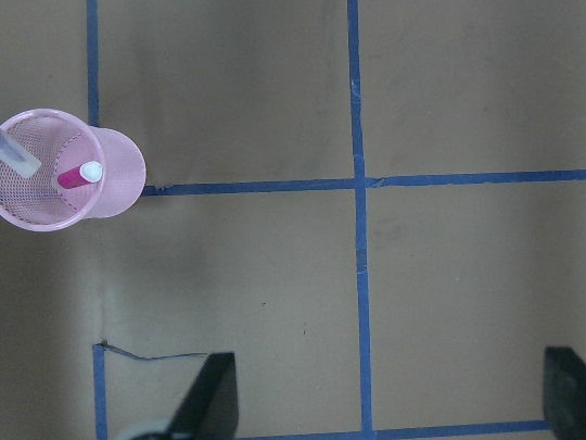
1. Give the horizontal offset in the image from the fingertips to the pink pen. (Unit: m) Tell me briefly.
Roughly 0.198 m left.
2. Q: Based on the wrist camera image, which vertical direction must the end effector shift to point directly at the pink pen? Tell me briefly.
Should be up.
3. Looking down the gripper's axis, how far ahead of the tips is the pink pen? (Unit: m) Tell me briefly.
Around 0.199 m forward.
